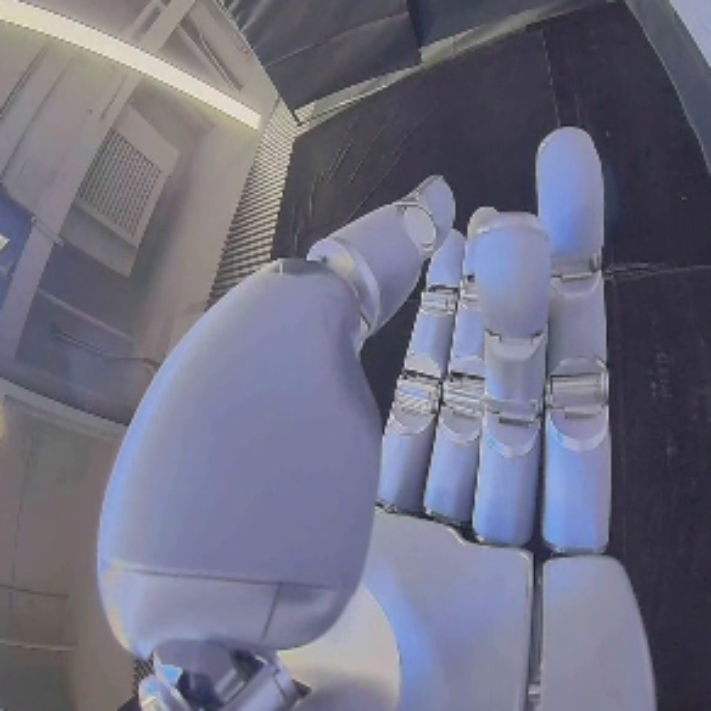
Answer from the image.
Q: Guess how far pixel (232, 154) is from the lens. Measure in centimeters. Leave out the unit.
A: 171.4
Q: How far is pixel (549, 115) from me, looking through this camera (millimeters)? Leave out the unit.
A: 671
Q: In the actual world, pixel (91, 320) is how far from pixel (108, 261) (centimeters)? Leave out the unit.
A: 24.9
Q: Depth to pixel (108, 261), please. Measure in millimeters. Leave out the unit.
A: 1358
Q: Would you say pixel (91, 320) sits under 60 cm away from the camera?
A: No
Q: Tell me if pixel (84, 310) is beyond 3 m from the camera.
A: No
